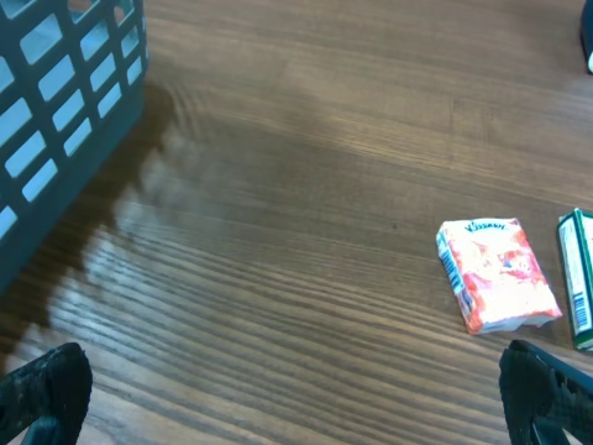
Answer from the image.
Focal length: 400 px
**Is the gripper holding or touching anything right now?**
No, the gripper is open and doesn't appear to be holding or touching anything.

**From the camera's point of view, is the surface at <407, 270> or the surface at <79, 389> farther away?**
the surface at <407, 270>

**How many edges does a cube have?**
A cube has twelve edges.

**Find the real distance, not the image one, between the surface at <407, 270> and the surface at <79, 389>. Answer in inches.**
8.8in

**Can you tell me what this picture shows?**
A wooden-looking tabletop seen from above, with a small red and white packet, part of a green and white item at the right edge, a dark perforated basket at the upper left, and two black gripper fingertips at the bottom.

**Distance of the surface at <113, 67> relative to the orange-red packet at <498, 275>? Answer in inches.**
10.8in

**20in — is the surface at <113, 67> closer than that to the camera?**
yes

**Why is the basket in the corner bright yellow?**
It isn't yellow; it's a dark grey-green.

